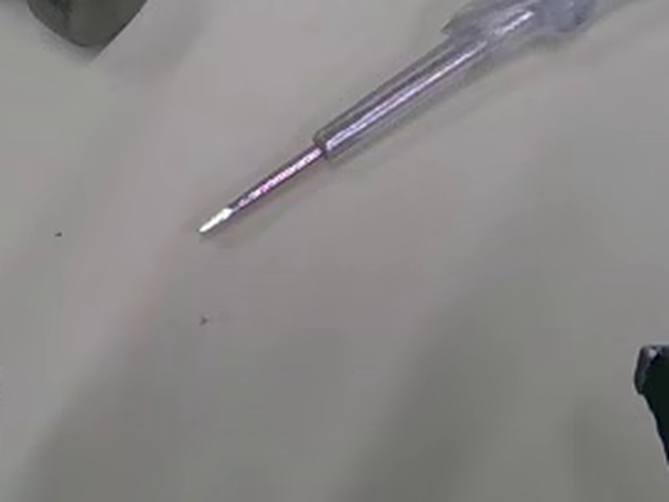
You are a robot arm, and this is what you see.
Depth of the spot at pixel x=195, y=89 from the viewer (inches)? 5.9 in
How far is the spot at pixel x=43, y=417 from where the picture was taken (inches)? 5.3 in
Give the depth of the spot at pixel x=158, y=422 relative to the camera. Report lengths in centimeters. 13.3 cm
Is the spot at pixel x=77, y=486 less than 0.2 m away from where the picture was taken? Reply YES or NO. YES
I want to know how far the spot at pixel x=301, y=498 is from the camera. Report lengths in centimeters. 12.8 cm
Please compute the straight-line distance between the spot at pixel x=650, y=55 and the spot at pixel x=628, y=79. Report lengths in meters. 0.005 m
